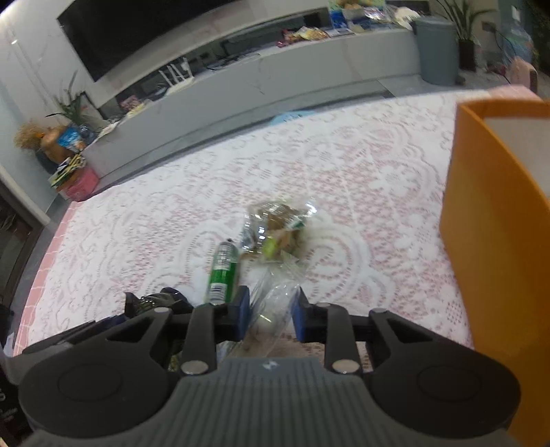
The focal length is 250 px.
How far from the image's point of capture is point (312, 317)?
0.10 metres

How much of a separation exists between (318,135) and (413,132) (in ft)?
0.42

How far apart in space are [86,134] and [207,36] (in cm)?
119.8

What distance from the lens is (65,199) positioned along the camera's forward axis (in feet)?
6.37

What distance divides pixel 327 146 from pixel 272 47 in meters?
1.45

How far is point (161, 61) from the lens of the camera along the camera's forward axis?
1.36 metres

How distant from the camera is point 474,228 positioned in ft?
0.39

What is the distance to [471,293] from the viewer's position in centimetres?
13.0

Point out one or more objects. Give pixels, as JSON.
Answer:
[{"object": "orange box", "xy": [498, 220]}]

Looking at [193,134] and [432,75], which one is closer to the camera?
[432,75]

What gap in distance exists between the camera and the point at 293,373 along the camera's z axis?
0.172 ft

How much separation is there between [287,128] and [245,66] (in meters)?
1.19

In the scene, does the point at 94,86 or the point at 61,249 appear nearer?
the point at 61,249

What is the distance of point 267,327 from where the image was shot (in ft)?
0.45

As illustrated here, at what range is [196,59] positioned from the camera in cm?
136.2

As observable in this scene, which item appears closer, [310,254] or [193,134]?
[310,254]

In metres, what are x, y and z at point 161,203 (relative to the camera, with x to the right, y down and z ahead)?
(-0.161, -0.043, 0.353)

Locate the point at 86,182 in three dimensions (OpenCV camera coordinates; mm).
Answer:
(-1489, -407, 1662)
